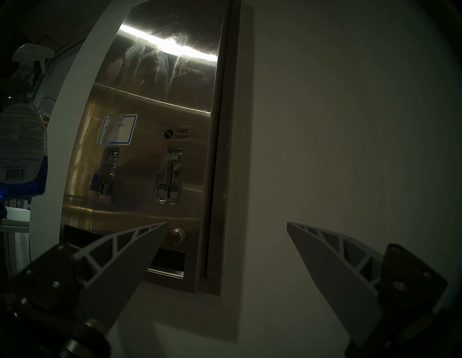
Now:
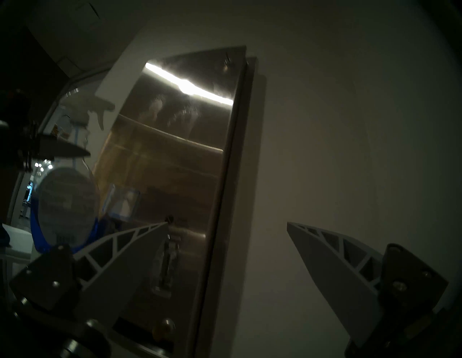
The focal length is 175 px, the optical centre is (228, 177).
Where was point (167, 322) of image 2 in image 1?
[176, 230]
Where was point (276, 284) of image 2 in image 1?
[281, 187]
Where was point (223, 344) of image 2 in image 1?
[235, 255]
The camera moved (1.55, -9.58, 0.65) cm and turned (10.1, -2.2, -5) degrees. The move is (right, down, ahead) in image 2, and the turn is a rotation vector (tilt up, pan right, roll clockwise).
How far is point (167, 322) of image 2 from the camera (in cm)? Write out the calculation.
Same point in image 1: (176, 230)
Lens distortion: too large to triangulate
Depth ≈ 21.7 cm
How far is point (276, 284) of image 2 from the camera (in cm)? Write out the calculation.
Same point in image 1: (281, 187)
Lens distortion: too large to triangulate
Depth ≈ 25.8 cm
